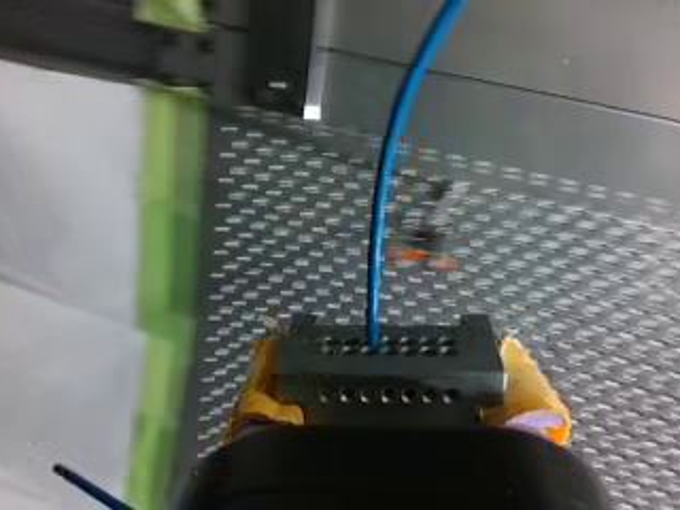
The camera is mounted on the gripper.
Pixel <536, 300> appears at a camera distance of 468 mm.
The distance from the camera to pixel <506, 266> is 467 mm.
distance from pixel <536, 300> to pixel <640, 260> is roughly 77 mm
The distance between the lens and pixel <545, 58> is 420 mm.
The estimated depth of pixel <640, 260> from the camera is 440 mm.
